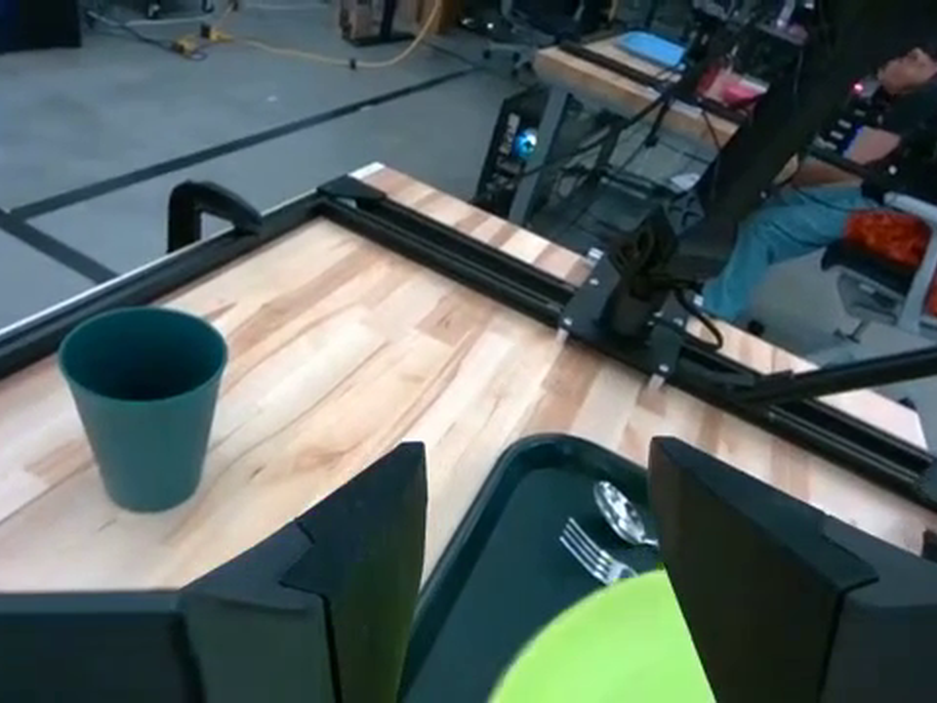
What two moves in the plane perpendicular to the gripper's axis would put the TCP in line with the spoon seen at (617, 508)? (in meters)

In the end effector's frame, pointing the fingers straight at the spoon seen at (617, 508) calls for a shift of 0.095 meters right and 0.218 meters down.

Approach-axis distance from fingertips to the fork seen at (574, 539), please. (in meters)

Estimated 0.290 meters.

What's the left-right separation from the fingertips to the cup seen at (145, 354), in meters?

Should be 0.215 meters left.

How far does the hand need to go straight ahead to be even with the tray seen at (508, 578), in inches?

I'd say 9.8 inches.

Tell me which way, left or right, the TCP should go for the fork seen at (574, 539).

Confirmed: right.

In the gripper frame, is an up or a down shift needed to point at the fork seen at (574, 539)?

In the gripper's own frame, the vertical direction toward the fork seen at (574, 539) is down.

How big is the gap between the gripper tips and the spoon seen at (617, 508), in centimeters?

The fingertips are 39.8 centimeters from the spoon seen at (617, 508).

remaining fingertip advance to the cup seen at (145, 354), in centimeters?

Estimated 26.5 centimeters.

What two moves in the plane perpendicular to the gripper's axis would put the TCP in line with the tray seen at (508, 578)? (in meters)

Aligning the claw with the tray seen at (508, 578) in the gripper's frame takes 0.009 meters right and 0.227 meters down.

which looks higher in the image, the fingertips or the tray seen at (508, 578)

In the image, the fingertips appear higher than the tray seen at (508, 578).

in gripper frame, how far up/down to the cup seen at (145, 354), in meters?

The TCP, moving up or down in gripper coordinates to center on the cup seen at (145, 354), needs to go 0.073 meters down.

